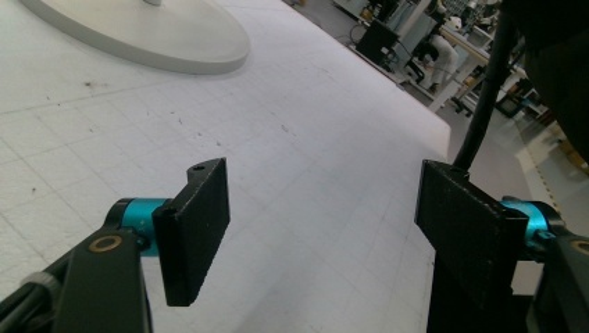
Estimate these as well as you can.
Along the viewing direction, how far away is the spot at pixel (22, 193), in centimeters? 12.8
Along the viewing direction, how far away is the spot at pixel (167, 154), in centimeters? 18.2
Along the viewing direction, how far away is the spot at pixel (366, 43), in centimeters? 247.3
